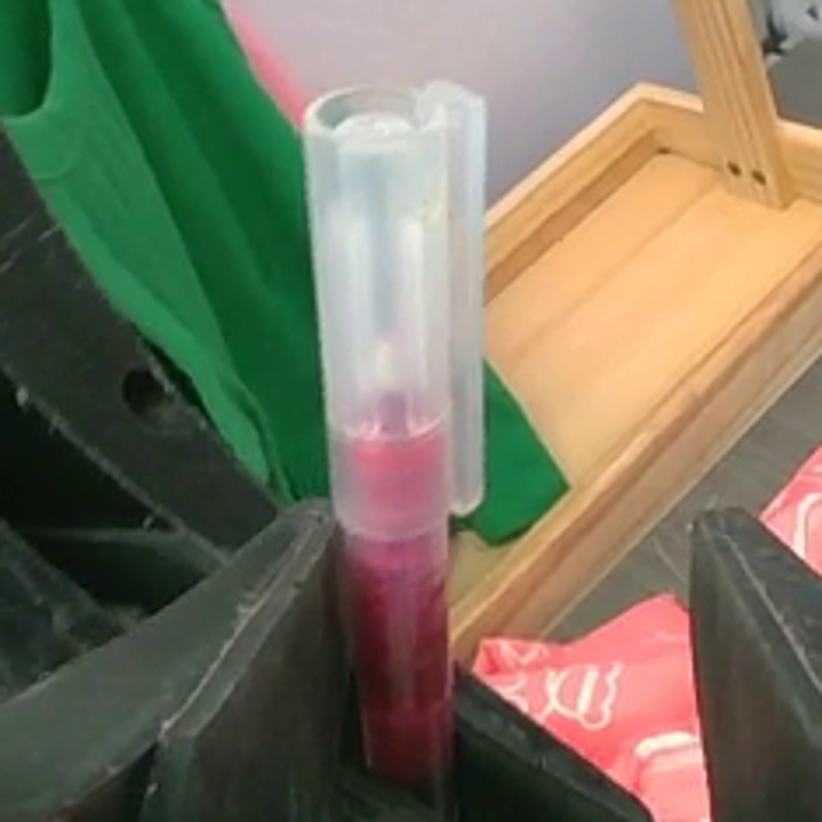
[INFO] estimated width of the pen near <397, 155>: 1.3 centimeters.
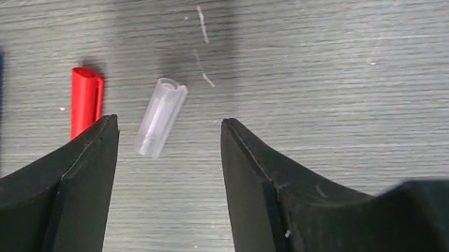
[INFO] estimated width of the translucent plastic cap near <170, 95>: 1.5 centimeters.
